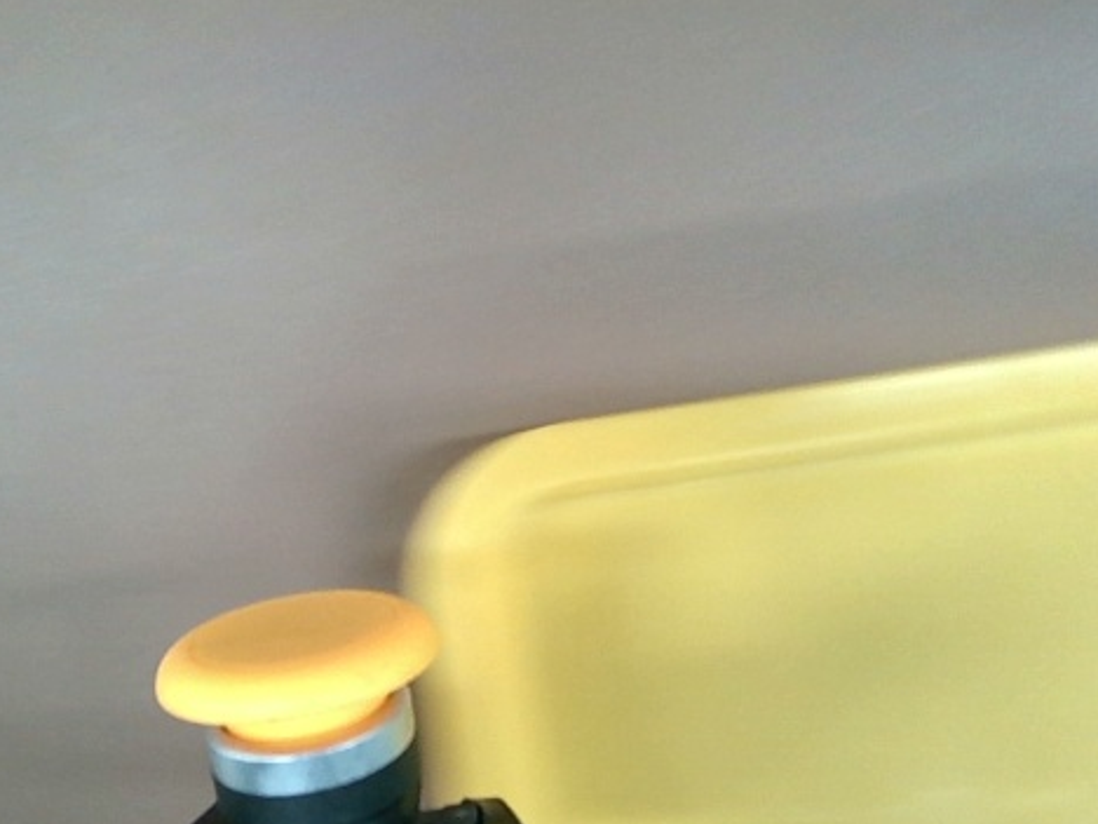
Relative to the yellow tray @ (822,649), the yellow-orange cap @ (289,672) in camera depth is closer.
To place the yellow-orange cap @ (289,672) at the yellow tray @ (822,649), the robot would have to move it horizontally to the right in the image.
